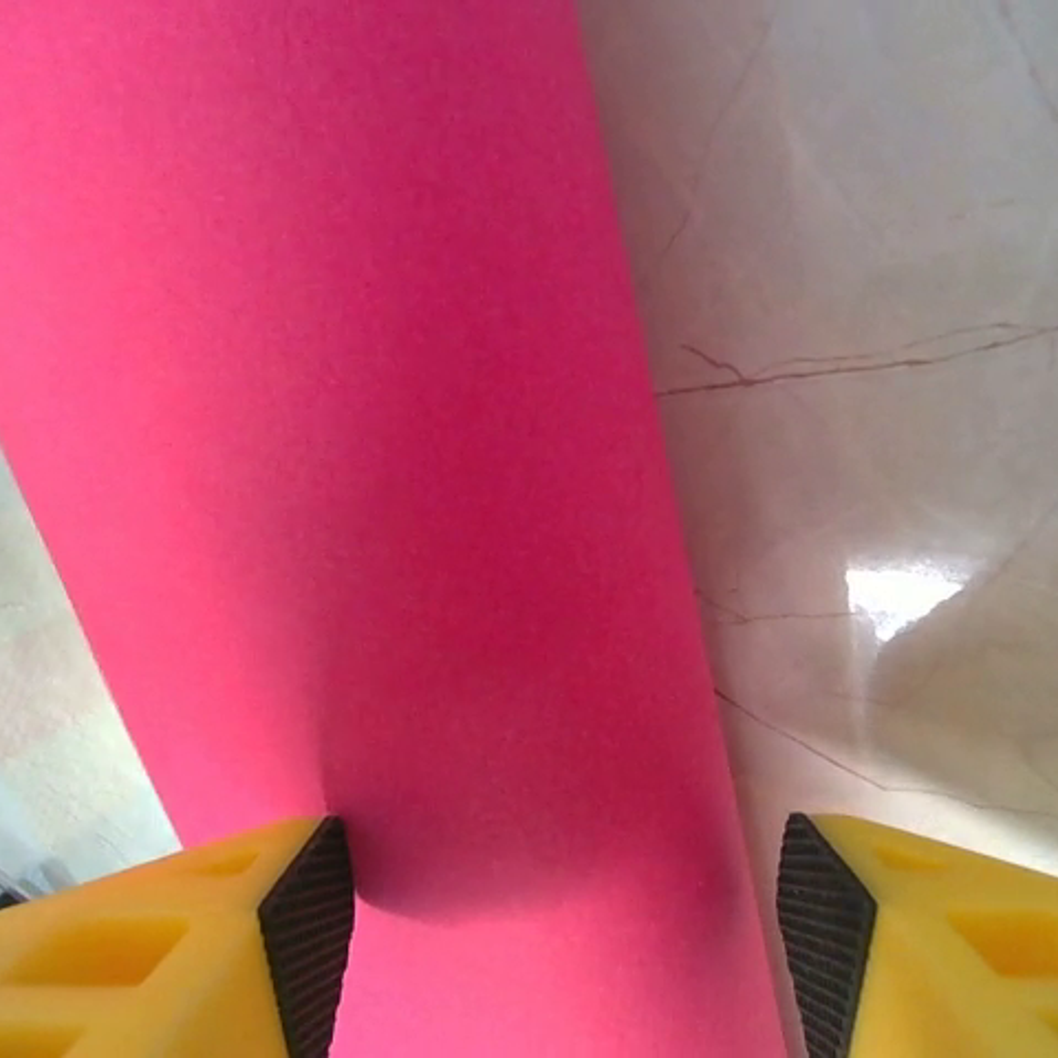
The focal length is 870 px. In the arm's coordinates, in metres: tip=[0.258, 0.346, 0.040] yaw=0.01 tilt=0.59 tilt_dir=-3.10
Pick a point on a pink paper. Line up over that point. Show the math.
Pink paper: at (274, 263)
Spot straight below the gripper: (563, 858)
Error right in the picture ≈ -0.026 m
Error up in the picture ≈ 0.060 m
Picture right, in the arm's axes = (cos(yaw), sin(yaw)) = (cos(0.01), sin(0.01)) = (1.000, 0.010)
Picture up, in the arm's axes = (-sin(yaw), cos(yaw)) = (-0.010, 1.000)
Move = error right × picture right + error up × picture up = -0.026 × (1.000, 0.010) + 0.060 × (-0.010, 1.000) = (-0.027, 0.060) m
Goal = tip + move = (0.258, 0.346) + (-0.027, 0.060) = (0.231, 0.406) m
Length of the move = √((-0.027)² + 0.060²) = 0.066 m
Lined up before moving (within 0.02 m)? 0.066 ≥ 0.02, so no
